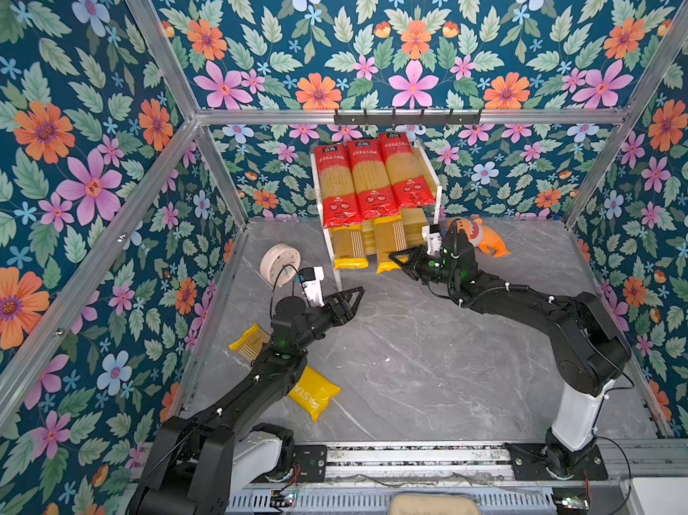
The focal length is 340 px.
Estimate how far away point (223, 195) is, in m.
1.153
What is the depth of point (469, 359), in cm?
91.5
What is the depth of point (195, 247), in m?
1.012
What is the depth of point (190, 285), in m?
0.984
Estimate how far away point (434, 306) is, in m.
1.003
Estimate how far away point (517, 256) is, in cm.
113.5
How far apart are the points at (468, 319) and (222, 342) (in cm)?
69.3
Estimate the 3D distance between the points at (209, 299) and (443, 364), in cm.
74.6
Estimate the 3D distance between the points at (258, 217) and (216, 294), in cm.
31.8
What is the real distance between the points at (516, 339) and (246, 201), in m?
0.990
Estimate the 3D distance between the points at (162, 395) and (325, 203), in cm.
65.5
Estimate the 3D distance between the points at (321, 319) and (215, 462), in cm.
34.0
